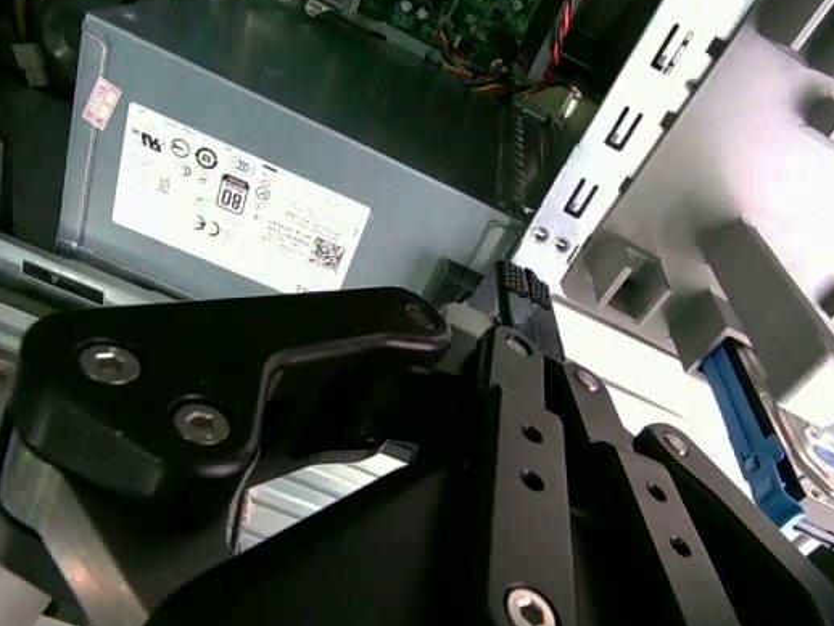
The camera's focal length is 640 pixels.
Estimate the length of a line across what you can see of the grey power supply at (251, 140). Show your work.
Real size ≈ 15.9 cm
Edge pixels: (70, 146), (504, 132)
Apparent size = √((504 - 70)² + (146 - 132)²) = 434 px
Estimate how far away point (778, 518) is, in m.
0.262
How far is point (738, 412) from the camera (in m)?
0.320
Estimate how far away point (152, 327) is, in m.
0.081
